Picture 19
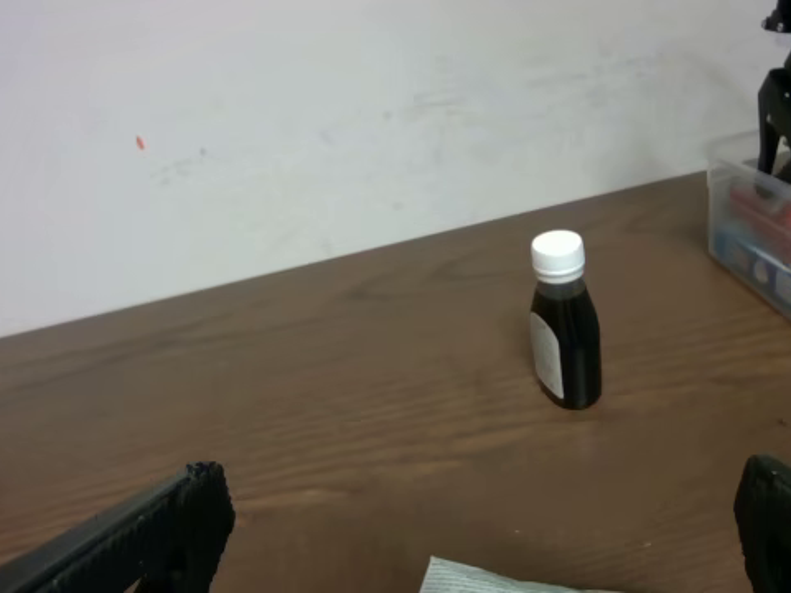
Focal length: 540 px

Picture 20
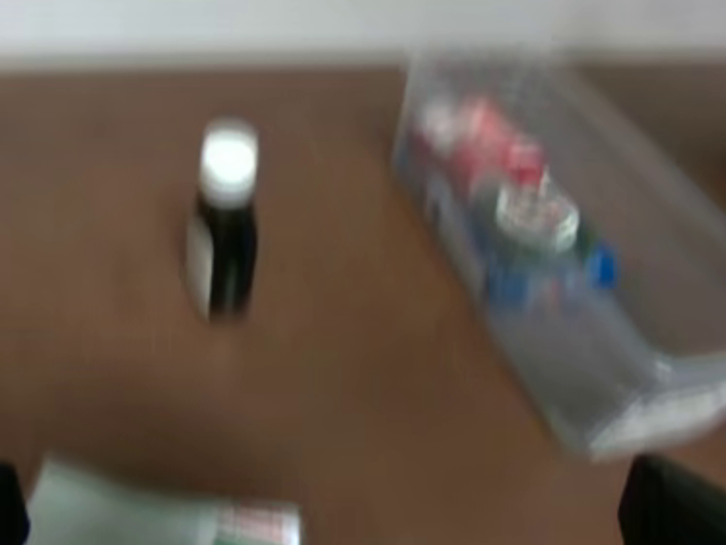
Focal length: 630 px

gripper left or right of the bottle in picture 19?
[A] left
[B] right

A

